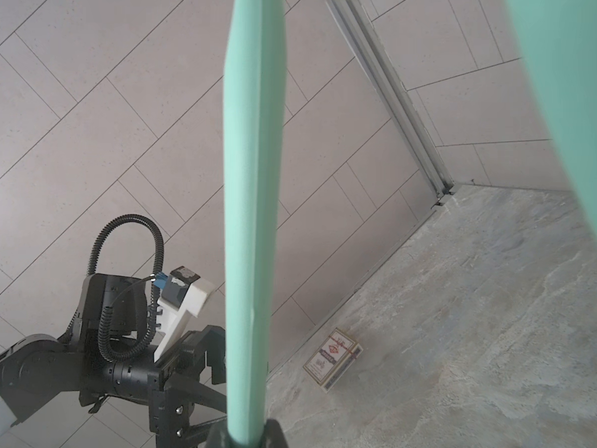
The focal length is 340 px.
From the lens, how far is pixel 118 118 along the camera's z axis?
1.797 ft

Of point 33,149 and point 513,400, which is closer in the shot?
point 513,400

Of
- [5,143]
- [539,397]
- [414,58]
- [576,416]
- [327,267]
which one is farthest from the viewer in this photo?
[327,267]

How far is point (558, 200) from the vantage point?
563mm

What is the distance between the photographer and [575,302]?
1.453 ft

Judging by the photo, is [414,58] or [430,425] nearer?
[430,425]

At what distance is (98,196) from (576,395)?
0.68m

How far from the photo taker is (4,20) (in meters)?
0.47

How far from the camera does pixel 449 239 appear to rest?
0.64 meters

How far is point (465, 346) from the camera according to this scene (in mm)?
473

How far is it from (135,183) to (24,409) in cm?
37.3

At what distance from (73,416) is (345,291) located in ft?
1.97

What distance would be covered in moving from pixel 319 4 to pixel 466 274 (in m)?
0.49

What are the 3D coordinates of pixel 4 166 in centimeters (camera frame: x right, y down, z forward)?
(-48.9, -9.0, 49.0)

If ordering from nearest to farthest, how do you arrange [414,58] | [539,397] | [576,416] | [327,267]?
[576,416] → [539,397] → [414,58] → [327,267]

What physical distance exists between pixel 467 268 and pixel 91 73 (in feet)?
2.21

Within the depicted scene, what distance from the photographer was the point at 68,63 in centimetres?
50.9

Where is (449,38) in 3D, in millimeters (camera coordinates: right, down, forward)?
(213, -251, 553)

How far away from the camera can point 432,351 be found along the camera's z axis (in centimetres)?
49.4

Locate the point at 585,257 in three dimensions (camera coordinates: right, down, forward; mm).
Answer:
(345, 40, 477)

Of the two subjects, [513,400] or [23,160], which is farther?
[23,160]

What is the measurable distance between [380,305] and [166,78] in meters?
0.53

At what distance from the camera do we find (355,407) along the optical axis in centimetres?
49.2
